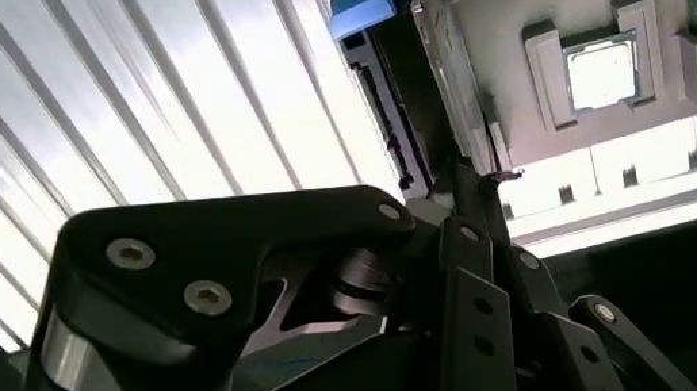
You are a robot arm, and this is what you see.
Query: What's the grasp width for the square silver processor chip at pixel (604, 66)? Measure in centimetres. Round it.
Result: 3cm
Query: Distance of the square silver processor chip at pixel (604, 66) from the lens? Measure in centimetres. Round it.
Result: 27cm
